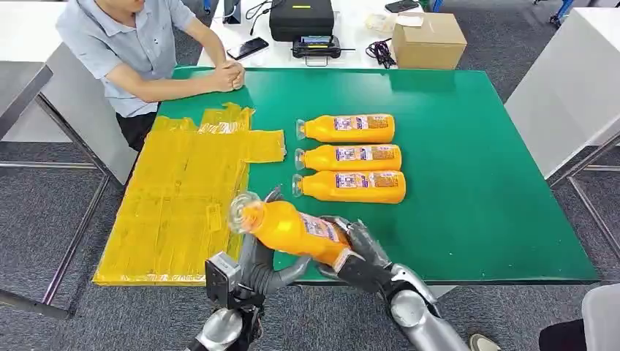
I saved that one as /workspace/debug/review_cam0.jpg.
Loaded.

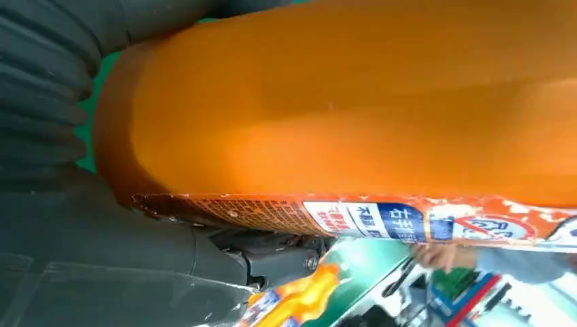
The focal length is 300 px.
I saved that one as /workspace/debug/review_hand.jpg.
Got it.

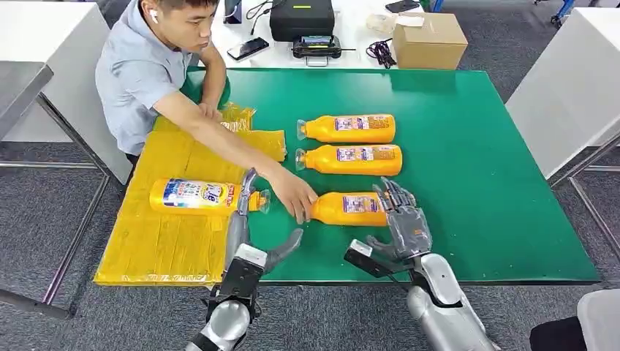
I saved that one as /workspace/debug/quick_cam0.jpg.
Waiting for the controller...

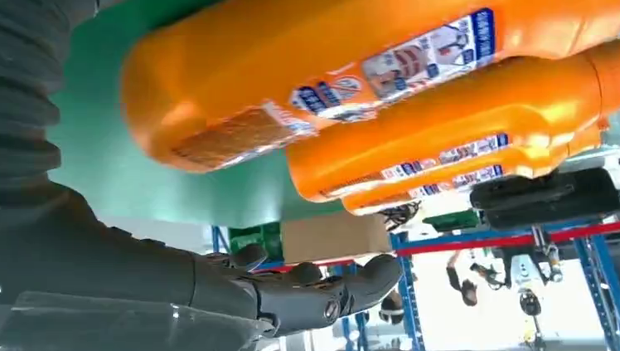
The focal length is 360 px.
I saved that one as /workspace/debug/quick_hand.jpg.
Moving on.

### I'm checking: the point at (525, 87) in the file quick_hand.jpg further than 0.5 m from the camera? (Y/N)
N

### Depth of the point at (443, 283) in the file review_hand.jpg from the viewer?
It's roughly 2.55 m from the lens.

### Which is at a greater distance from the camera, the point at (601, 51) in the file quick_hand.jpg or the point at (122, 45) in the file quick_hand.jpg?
The point at (601, 51) in the file quick_hand.jpg is more distant.

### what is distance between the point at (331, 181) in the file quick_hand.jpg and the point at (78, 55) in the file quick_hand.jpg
About 0.21 m.

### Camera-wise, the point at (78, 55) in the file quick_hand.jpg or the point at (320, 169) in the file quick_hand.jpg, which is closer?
The point at (78, 55) in the file quick_hand.jpg, by the look of it.

